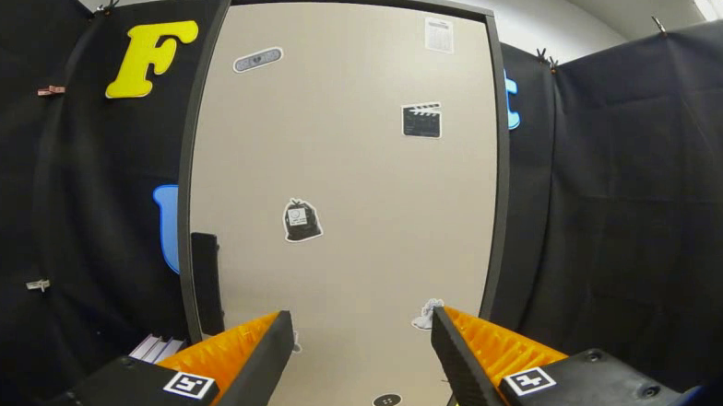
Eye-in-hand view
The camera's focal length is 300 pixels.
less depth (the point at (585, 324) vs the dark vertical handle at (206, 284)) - The dark vertical handle at (206, 284)
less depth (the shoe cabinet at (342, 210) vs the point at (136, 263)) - The shoe cabinet at (342, 210)
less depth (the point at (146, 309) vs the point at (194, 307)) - The point at (194, 307)
